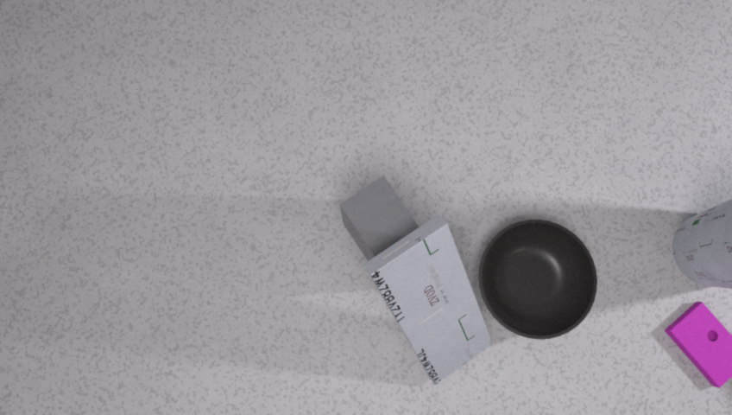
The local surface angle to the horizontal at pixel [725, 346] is 0°.
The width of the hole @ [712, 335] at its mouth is 10 mm.
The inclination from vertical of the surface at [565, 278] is 57°.
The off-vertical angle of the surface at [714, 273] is 4°.
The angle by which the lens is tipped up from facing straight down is 9°.
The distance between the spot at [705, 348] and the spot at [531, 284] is 163 mm.
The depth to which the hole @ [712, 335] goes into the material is 6 mm.
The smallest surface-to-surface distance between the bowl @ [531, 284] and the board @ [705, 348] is 81 mm.
